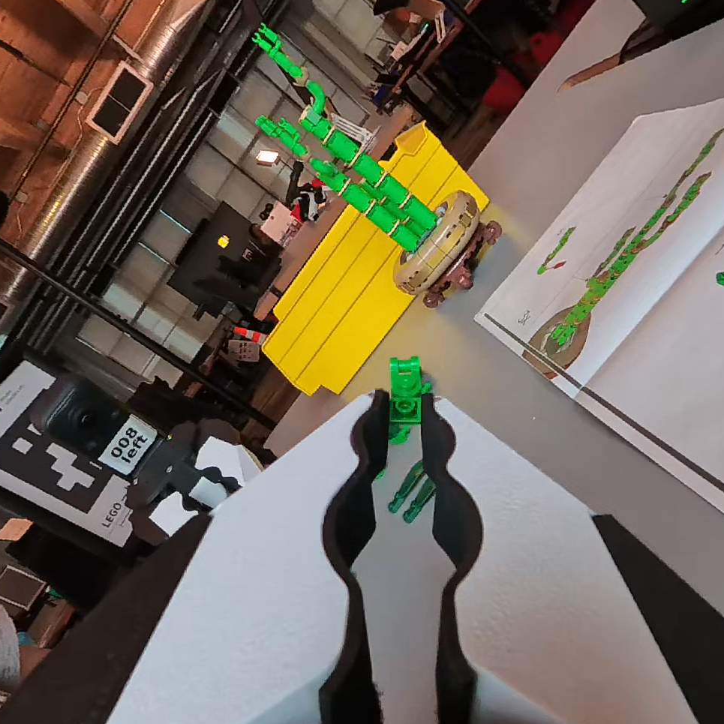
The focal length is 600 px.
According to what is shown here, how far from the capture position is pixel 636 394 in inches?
9.23

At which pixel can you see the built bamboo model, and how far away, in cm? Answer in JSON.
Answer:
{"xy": [375, 190], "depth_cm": 54.5}

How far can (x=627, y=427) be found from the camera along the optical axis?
0.229 meters

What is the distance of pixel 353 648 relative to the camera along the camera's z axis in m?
0.069

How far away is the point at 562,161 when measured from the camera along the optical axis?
0.523 m

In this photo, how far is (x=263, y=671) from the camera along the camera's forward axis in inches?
2.65

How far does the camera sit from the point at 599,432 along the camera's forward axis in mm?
246

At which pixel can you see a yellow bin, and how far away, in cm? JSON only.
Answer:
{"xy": [360, 291], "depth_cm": 66.2}

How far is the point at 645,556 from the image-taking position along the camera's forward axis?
3.17 inches
